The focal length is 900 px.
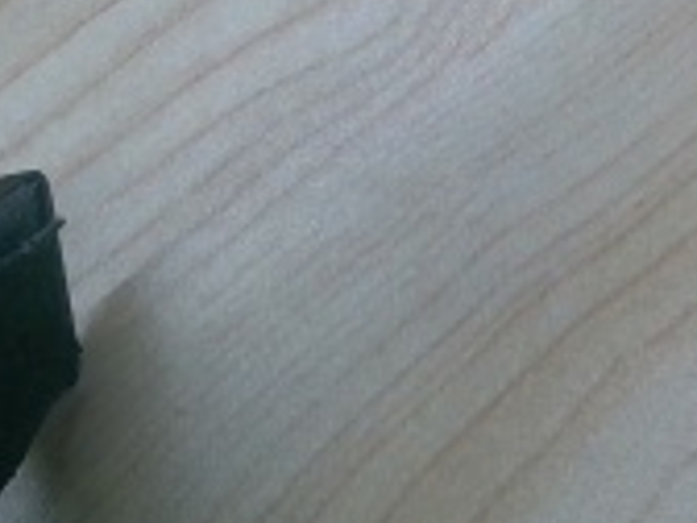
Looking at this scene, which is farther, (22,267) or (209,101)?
(209,101)

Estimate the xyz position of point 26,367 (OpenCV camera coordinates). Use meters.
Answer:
(-0.027, 0.009, 0.081)

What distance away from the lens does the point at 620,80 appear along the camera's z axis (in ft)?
0.347

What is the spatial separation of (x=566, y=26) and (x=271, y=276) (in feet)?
0.156

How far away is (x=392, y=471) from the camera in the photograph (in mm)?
92

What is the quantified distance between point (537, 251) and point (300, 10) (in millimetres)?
43

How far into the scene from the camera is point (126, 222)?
0.344 ft

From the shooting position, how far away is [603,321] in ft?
0.313

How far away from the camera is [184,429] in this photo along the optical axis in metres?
0.096

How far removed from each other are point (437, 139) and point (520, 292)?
0.069 feet

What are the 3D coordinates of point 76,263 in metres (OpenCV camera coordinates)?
(-0.030, 0.000, 0.104)

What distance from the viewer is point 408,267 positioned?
0.100 m

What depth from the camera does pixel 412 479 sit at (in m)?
0.092

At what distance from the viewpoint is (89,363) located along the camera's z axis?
99 mm

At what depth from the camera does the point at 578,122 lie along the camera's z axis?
104 mm

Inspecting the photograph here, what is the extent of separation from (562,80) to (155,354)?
0.056 metres

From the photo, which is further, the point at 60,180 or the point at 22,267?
the point at 60,180

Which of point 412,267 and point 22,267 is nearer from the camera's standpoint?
point 22,267

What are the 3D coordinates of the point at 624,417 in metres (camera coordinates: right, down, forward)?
(0.029, 0.016, 0.092)

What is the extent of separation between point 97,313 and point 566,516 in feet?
0.177
